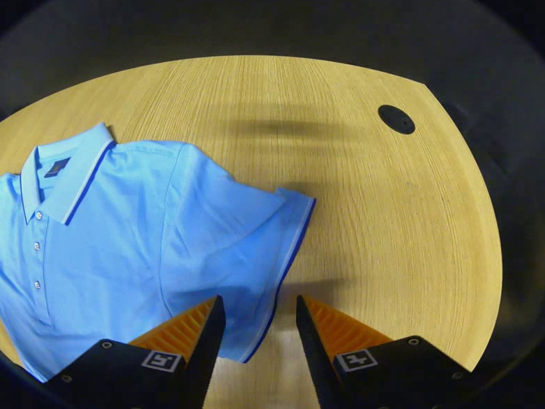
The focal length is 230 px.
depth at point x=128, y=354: 5.7 centimeters
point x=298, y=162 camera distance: 18.1 centimeters
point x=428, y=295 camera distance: 14.3 centimeters
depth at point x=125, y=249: 13.9 centimeters
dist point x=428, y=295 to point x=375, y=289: 6.0 centimeters
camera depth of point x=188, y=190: 15.9 centimeters
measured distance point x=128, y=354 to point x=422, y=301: 20.3 centimeters
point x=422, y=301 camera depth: 14.0 centimeters
